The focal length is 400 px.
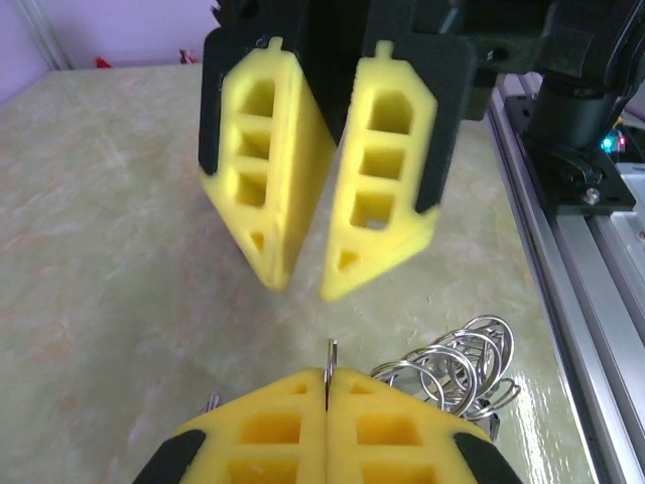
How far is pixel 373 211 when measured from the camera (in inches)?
4.26

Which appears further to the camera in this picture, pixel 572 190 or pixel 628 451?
pixel 572 190

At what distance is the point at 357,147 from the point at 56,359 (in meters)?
0.29

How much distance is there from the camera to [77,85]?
0.64m

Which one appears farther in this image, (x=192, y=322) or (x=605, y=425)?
(x=192, y=322)

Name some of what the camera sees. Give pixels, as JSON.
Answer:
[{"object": "keyring", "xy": [330, 361]}]

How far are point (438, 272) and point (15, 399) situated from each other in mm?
308

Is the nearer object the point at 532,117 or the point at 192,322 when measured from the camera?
the point at 192,322

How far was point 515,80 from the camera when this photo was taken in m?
0.51

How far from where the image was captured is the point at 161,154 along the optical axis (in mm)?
465

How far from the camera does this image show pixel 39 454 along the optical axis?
0.24 m

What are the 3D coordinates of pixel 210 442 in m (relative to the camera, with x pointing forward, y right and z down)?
(0.061, -0.017, 0.031)

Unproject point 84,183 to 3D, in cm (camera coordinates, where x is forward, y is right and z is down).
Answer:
(43.7, -26.6, -6.5)

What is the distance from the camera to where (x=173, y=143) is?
0.48 meters

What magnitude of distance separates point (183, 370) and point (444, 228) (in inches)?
9.09

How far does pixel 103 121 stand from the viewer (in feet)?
1.78

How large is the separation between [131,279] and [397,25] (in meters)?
0.31

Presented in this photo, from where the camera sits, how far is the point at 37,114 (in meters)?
0.58
